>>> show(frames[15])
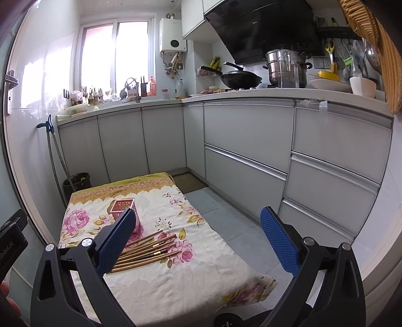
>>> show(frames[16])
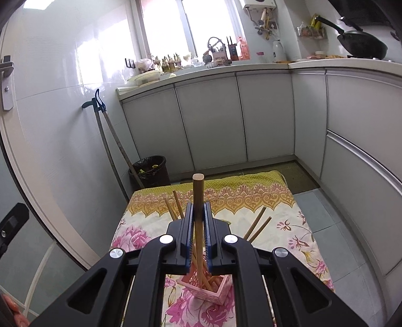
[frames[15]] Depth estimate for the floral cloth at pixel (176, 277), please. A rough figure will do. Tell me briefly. Roughly 0.32 meters.
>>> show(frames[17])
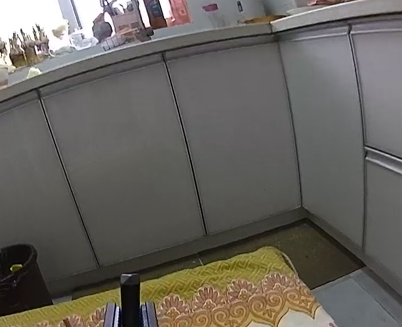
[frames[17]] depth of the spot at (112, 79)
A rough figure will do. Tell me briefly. About 0.99 meters from the camera.
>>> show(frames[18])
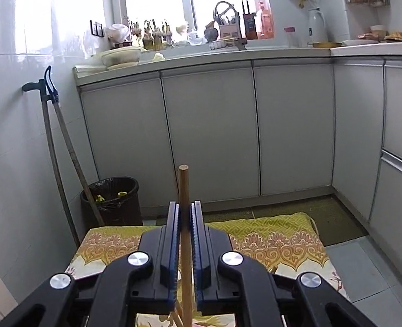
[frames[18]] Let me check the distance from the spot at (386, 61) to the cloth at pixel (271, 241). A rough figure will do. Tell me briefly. They're about 0.68 meters apart.
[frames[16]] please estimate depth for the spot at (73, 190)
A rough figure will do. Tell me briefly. Its depth is about 0.51 meters.
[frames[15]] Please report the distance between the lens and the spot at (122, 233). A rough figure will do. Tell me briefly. I'd estimate 0.09 meters.
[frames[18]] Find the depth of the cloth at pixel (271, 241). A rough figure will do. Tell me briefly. Depth: 0.56 meters.
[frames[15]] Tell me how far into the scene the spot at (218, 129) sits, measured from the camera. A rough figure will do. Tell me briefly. It's about 1.00 meters away.
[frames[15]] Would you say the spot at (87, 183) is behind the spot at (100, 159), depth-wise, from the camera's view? nope
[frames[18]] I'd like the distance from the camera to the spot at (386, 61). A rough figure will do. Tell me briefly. About 0.61 meters.
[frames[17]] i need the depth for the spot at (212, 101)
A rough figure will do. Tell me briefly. 1.10 meters or so.
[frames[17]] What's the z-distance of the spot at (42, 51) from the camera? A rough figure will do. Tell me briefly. 1.43 meters, roughly.
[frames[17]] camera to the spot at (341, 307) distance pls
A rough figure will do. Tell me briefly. I'd estimate 0.84 meters.
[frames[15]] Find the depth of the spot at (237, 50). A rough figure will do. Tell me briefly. Somewhere near 1.10 meters.
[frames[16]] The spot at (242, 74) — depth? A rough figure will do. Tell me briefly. Depth: 0.90 meters.
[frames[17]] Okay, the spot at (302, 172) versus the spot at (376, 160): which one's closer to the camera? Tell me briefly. Closer: the spot at (376, 160)
